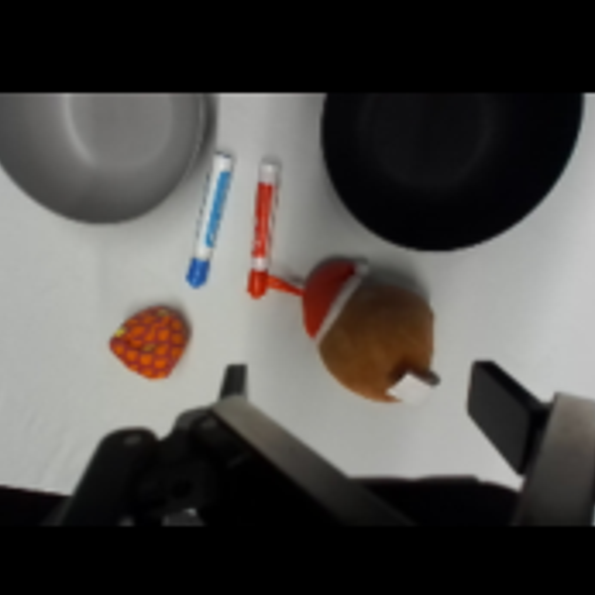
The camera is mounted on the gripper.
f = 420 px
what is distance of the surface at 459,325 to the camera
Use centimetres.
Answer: 41 cm
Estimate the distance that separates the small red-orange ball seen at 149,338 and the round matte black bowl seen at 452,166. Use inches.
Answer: 12 in
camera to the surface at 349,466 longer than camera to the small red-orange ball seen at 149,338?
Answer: yep
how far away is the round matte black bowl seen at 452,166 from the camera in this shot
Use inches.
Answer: 14 in
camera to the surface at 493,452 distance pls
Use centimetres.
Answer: 46 cm
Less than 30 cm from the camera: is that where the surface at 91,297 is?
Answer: nope
